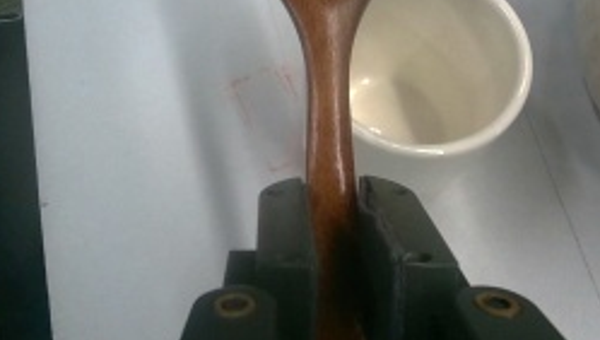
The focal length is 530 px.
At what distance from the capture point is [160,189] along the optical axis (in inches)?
8.10

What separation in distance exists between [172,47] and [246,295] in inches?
7.01

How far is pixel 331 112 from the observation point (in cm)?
9.7

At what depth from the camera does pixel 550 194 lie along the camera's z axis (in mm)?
208

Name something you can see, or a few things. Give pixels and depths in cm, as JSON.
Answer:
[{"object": "brown wooden spoon", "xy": [326, 49], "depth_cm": 9.9}, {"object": "small white cup", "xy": [437, 66], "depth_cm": 19.3}]

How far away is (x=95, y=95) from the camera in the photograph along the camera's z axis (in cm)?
21.8

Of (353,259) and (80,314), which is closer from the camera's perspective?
(353,259)

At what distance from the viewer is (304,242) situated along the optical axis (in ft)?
0.26

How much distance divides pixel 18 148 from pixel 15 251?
0.06m

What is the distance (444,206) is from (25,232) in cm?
23.4

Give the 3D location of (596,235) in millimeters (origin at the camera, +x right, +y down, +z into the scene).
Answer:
(114, 25, 203)

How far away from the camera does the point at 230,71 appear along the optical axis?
0.736ft

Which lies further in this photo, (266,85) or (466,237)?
(266,85)

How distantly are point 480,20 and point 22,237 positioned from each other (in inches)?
10.48

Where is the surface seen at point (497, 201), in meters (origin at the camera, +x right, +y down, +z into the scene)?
(0.077, 0.012, 0.207)

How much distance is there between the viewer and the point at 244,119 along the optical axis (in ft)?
0.71

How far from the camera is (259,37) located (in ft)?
0.76

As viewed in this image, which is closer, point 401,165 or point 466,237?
point 401,165
